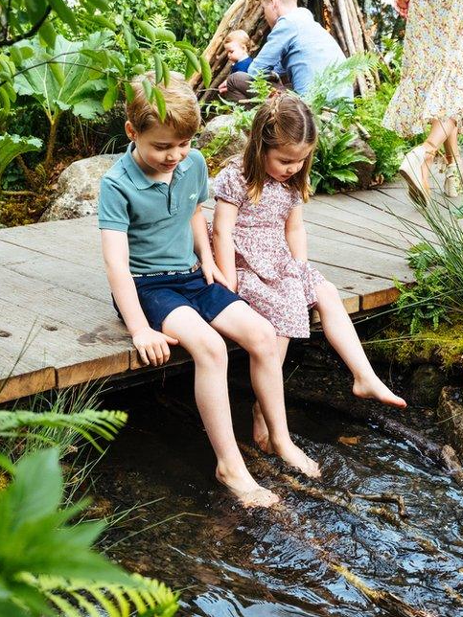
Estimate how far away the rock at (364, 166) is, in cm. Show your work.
Opposite edges: (360, 137), (365, 189)
Actual size ≈ 35.9 cm
Size in the image = √((365 - 360)² + (189 - 137)²) = 52 px
Focal length ≈ 900 px
Depth = focal length × actual size / size in the image = 900 × 35.9 / 52 = 621.3 cm
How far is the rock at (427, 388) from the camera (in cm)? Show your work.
Opposite edges: (427, 364), (427, 407)
Actual size ≈ 18.9 cm
Size in the image = 407 - 364 = 43 px
Depth = focal length × actual size / size in the image = 900 × 18.9 / 43 = 395.6 cm
